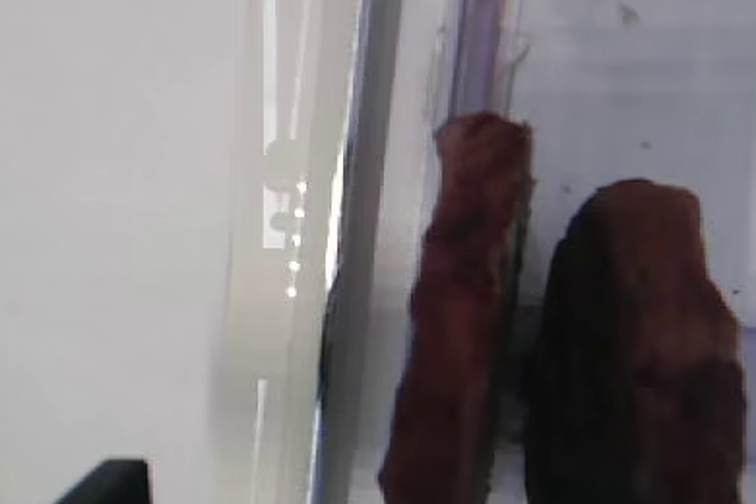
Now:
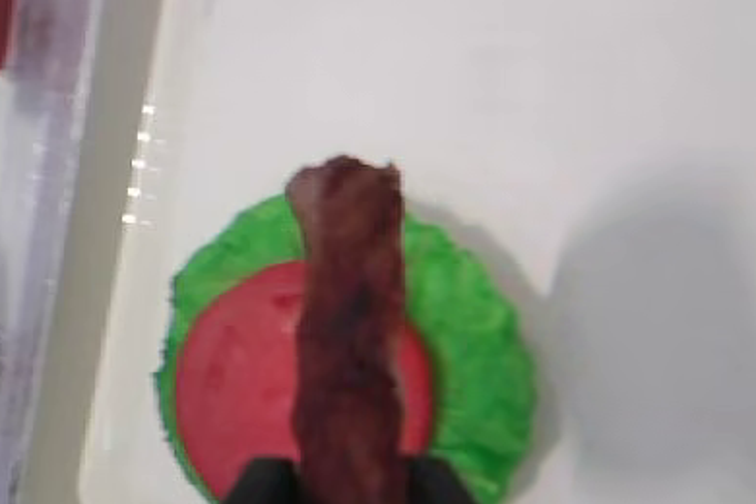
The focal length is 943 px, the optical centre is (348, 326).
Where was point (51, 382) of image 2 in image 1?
out of view
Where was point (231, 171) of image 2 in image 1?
out of view
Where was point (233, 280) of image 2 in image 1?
out of view
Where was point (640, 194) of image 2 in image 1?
[0, 315]
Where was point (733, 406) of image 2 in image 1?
out of view
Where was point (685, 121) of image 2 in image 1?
[27, 224]
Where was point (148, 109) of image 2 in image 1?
out of view
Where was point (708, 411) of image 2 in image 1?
out of view
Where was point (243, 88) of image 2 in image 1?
out of view
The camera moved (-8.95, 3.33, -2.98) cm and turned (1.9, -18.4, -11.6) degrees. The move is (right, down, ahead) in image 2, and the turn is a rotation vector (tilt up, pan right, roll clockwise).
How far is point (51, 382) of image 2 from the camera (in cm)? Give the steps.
Match in image 1: out of view, so can't triangulate
Depth ≈ 32.7 cm
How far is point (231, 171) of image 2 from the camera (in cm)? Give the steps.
Match in image 1: out of view, so can't triangulate
Depth ≈ 31.7 cm
